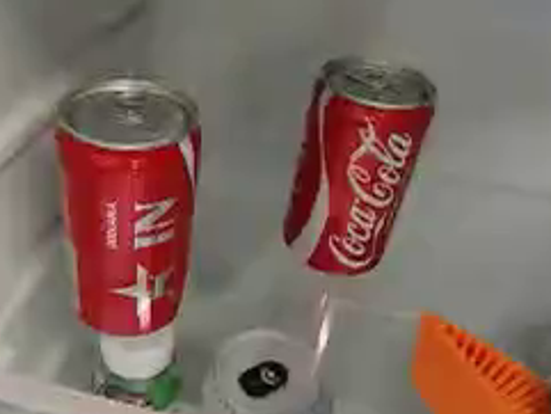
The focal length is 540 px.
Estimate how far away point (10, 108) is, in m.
0.240
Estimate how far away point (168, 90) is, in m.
0.227
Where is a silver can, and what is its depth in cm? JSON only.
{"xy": [261, 389], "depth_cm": 25.7}
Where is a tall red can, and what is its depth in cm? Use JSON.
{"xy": [369, 115], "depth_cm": 24.2}
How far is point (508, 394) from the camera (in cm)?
13.9
